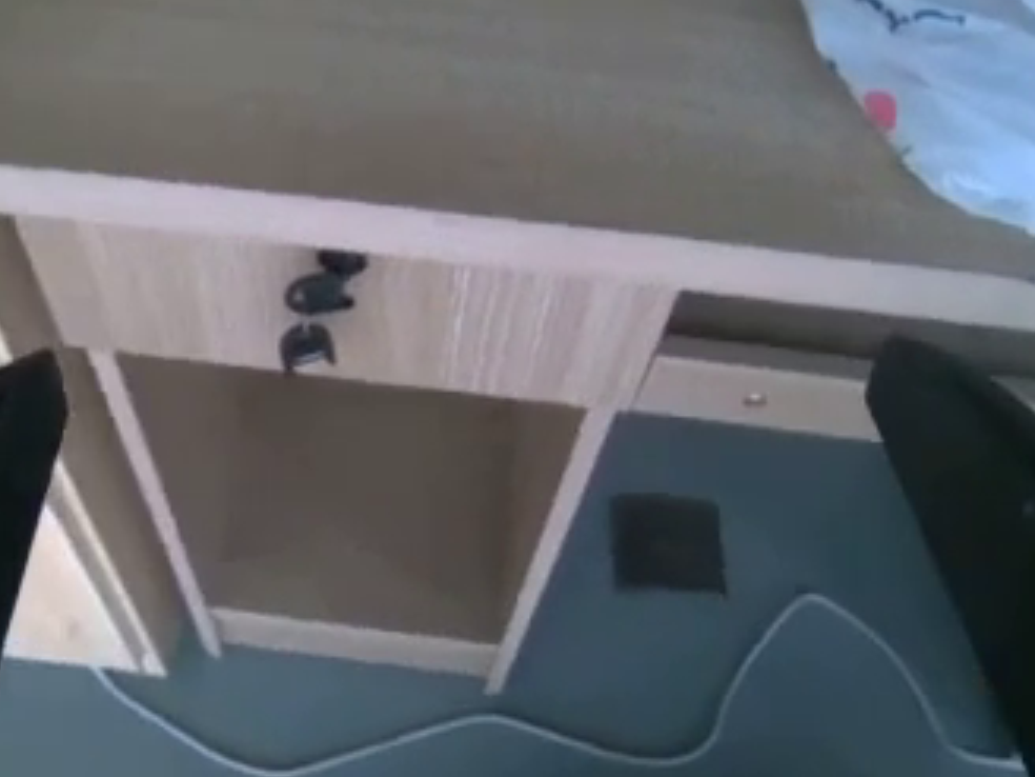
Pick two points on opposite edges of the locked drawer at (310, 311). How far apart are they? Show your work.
Actual span ≈ 28.4 cm
Edge pixels: (42, 282), (651, 349)
Apparent span = √((651 - 42)² + (349 - 282)²) = 613 px
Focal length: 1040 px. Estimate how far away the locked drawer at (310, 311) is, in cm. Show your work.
Distance from the camera = focal length × actual span / apparent span = 1040 × 28.4 / 613 = 48.2 cm
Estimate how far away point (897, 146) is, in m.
0.408
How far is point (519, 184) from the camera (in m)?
0.402
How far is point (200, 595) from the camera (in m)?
0.852
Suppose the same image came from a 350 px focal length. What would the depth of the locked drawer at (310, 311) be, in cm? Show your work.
Distance from the camera = focal length × actual span / apparent span = 350 × 28.4 / 613 = 16.2 cm
